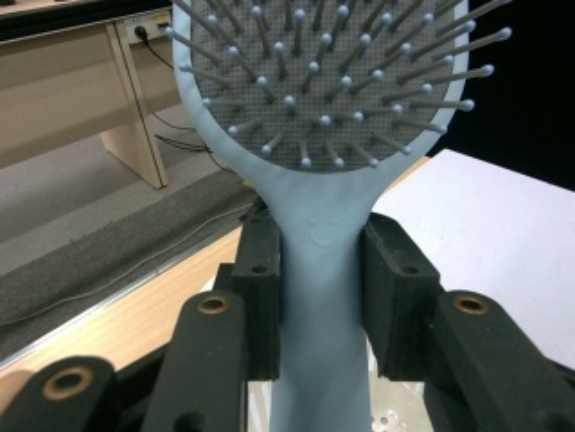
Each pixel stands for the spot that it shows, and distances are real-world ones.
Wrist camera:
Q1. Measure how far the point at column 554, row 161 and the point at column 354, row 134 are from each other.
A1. 0.896 m.

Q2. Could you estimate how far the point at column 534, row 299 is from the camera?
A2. 0.328 m.

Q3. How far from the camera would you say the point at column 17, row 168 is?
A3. 2.021 m.

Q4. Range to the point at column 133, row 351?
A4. 0.329 m.

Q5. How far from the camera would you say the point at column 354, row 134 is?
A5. 0.087 m.

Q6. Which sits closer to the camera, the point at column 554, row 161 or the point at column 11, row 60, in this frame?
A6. The point at column 554, row 161.

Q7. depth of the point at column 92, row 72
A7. 1.395 m.

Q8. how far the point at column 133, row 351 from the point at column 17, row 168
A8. 2.162 m.

